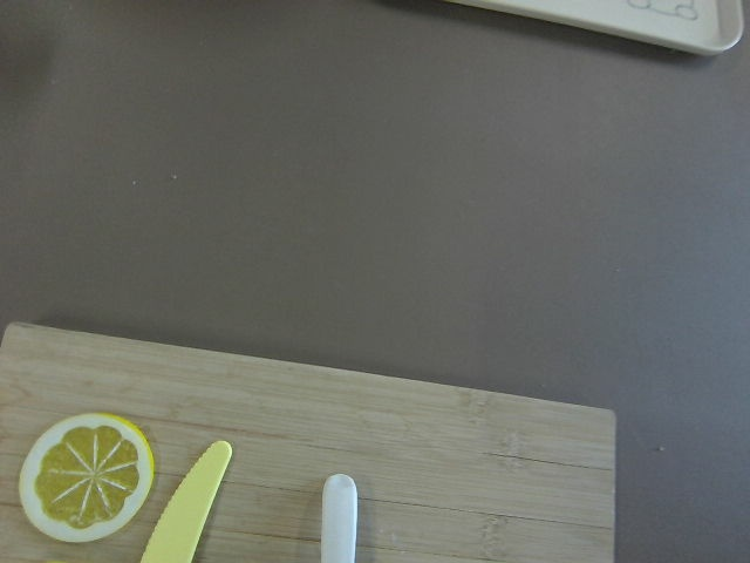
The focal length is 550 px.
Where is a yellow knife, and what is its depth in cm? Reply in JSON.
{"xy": [172, 542], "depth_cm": 25.5}
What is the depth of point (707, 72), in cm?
40.8
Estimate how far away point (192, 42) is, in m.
0.339
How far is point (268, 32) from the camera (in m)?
0.350
